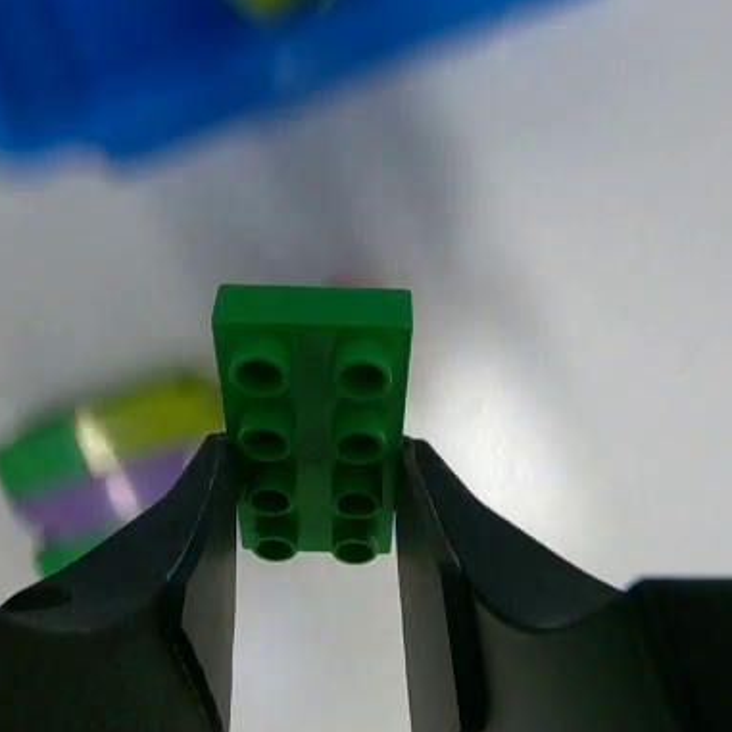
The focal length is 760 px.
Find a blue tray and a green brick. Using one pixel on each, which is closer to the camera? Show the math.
Blue tray: pixel (72, 33), depth ≈ 26.0 cm
Green brick: pixel (314, 360), depth ≈ 12.4 cm
Comparison: 12.4 < 26.0
Answer: green brick
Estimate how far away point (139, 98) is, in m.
0.184
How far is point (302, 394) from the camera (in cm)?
12.9
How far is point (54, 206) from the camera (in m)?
0.273
